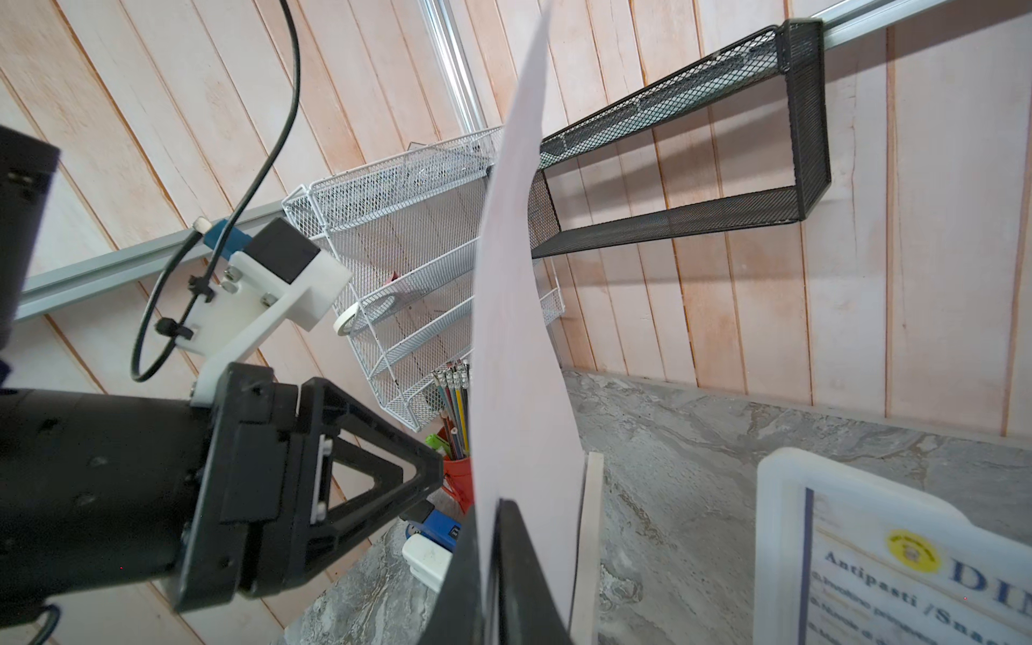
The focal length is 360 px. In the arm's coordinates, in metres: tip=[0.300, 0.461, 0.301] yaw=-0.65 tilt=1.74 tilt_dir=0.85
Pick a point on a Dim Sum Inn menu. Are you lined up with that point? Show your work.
Dim Sum Inn menu: at (894, 574)
Going straight down, the gripper lands at: (514, 526)
Error right in the image ≈ 0.119 m
Error up in the image ≈ 0.032 m (measured parallel to the ground, though from here the point appears below the landing spot)
Image right, in the arm's axes = (cos(yaw), sin(yaw)) = (cos(-0.65), sin(-0.65)) = (0.796, -0.605)
Image up, in the arm's axes = (-sin(yaw), cos(yaw)) = (0.605, 0.796)
Move = error right * image right + error up * image up = 0.119 * (0.796, -0.605) + 0.032 * (0.605, 0.796) = (0.114, -0.047) m
Goal = tip + move = (0.300, 0.461) + (0.114, -0.047) = (0.414, 0.414) m
Length of the move = sqrt(0.114^2 + (-0.047)^2) = 0.123 m
Lined up (within 0.02 m)? 0.123 >= 0.02, so no
